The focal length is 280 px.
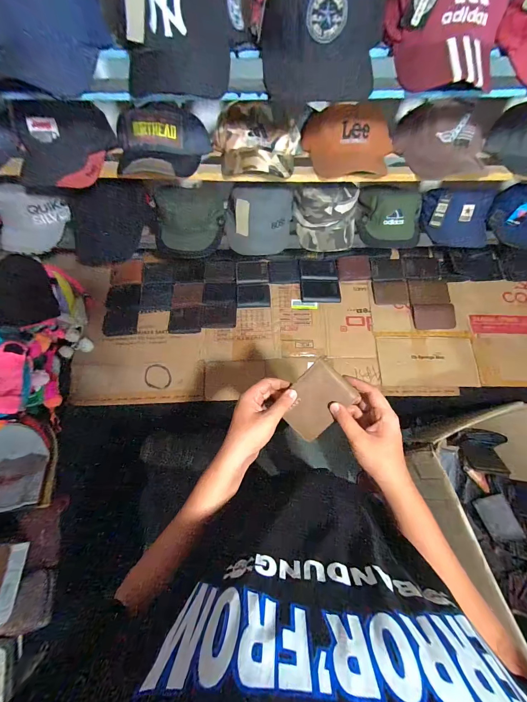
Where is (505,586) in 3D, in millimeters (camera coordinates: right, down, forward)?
(649, 635, 764)

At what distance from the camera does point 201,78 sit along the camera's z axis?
43.8 cm

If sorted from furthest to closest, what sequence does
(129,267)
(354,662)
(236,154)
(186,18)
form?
(129,267) > (236,154) > (186,18) > (354,662)

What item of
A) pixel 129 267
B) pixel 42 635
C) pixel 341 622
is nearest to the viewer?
pixel 341 622

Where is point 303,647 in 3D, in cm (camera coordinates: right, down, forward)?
(2.6, 19.5, 18.7)

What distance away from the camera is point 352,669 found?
175 millimetres

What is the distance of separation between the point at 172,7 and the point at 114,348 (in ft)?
2.661

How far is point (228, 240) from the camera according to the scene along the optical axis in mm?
811

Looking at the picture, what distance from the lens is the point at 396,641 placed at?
7.54 inches

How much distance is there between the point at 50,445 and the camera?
838 mm

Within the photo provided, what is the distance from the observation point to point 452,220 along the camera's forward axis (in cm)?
78.9

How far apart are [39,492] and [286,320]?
2.780 feet

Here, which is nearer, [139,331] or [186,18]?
[186,18]

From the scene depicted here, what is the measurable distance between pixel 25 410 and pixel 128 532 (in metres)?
0.460

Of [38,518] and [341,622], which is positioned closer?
[341,622]

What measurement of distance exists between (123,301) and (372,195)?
846mm

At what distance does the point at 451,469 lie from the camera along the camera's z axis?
0.841 meters

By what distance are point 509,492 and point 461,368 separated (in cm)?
37.2

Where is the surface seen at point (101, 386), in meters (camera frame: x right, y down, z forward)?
(-0.522, 0.114, 0.913)

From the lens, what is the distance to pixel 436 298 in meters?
0.985

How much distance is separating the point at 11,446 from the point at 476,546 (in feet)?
3.990

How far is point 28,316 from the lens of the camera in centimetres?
86.3

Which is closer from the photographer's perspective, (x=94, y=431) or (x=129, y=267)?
(x=94, y=431)
